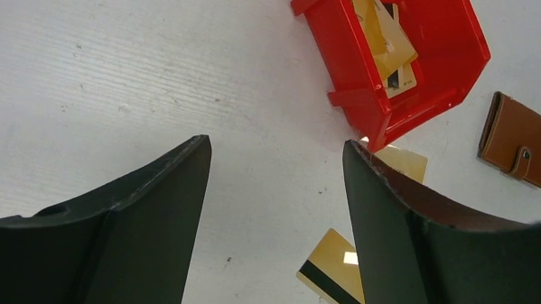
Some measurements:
If you faced the camera, which of your ears, right or left, would be farther from the wallet?
1: left 2: right
-> 2: right
If someone said the camera shows the wallet on the gripper's left, would you agree or disagree?
1: agree 2: disagree
-> 2: disagree
